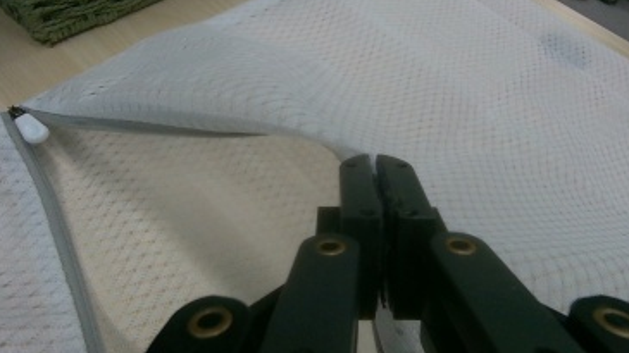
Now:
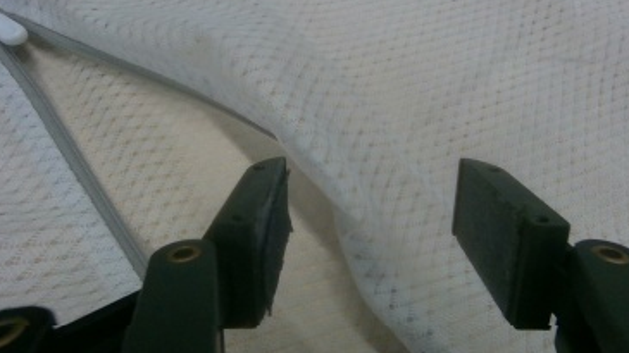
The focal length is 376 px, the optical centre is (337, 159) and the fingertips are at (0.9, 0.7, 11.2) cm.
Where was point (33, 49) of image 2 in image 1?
[55, 154]
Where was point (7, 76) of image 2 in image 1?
[25, 173]
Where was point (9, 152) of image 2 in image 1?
[12, 245]
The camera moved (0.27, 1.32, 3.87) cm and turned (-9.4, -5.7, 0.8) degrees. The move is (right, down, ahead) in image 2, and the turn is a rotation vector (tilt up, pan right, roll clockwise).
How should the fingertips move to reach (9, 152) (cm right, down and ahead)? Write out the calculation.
In image 1: (12, 245)
Lens distortion: small
Corrected for the turn = (12, 245) rotated by (9.4, 5.7, -0.8) degrees = (79, 182)
Disparity in x = 79 - 9 = 70 px
Pixels from centre = 79 - 337 = -258 px
Depth = (focal length * move right - pixels from centre * move ahead) / disparity = (376 * 0.27 - (-258) * 3.87) / 70 = (101.52 - (-998.46)) / 70 = 1099.98 / 70 = 15.7 cm
Right of the camera = (x - centre x) * depth / focal length = (9 - 337) * 15.7 / 376 = -13.7 cm
Down from the camera = (y - centre y) * depth / focal length = (152 - 159) * 15.7 / 376 = -0.3 cm
Offset = (right, down, depth) - fingertips = (-13.7, -0.3, 15.7) - (0.9, 0.7, 11.2) = (-14.6, -1.0, 4.5) cm
Would the fingertips close on that exact spot? no
